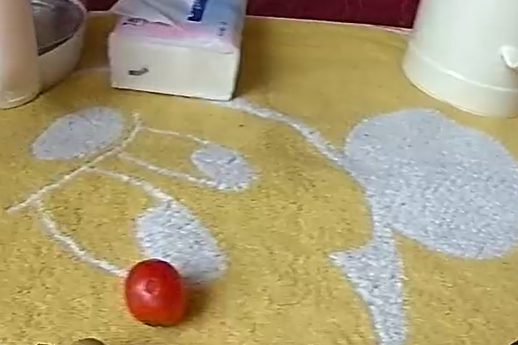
to bring the small red tomato @ (153, 282) to the tissue pack, closer to camera or farther from camera? Answer: Farther.
Which direction in the image, down or up, should the tissue pack be moved toward the small red tomato @ (153, 282)? Answer: Down.
camera fixed. does the small red tomato @ (153, 282) move left or right to get centred horizontally? Answer: Right.
Is the measured width of the small red tomato @ (153, 282) below 6.2 cm? (Y/N) Answer: Y.
